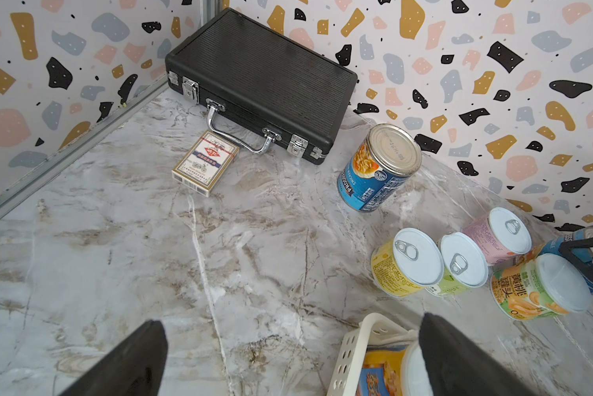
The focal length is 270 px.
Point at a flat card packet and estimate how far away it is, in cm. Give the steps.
Pixel: (206, 161)
Endpoints: (188, 186), (221, 138)
Size in pixels = √((221 - 188)² + (186 - 138)²) = 58 px
Physical size ≈ 8.8 cm
Distance = focal length × physical size / size in pixels = 270 × 8.8 / 58 = 41.0 cm
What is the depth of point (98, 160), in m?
0.367
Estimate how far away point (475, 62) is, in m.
0.448
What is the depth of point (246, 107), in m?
0.423
